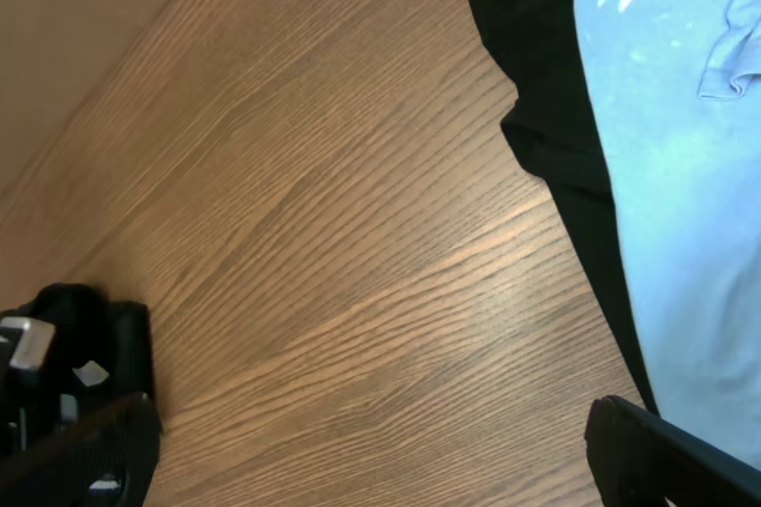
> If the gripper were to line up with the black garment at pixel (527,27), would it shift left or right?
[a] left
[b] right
[b] right
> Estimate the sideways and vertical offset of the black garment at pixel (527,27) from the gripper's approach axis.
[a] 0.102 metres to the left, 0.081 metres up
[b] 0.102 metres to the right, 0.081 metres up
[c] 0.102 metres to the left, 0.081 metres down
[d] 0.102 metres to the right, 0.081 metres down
[b] 0.102 metres to the right, 0.081 metres up
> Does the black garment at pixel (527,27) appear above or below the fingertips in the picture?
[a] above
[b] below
[a] above
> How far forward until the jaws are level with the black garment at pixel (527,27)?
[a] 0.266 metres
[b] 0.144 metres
[a] 0.266 metres
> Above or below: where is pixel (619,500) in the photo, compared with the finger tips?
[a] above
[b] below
[b] below
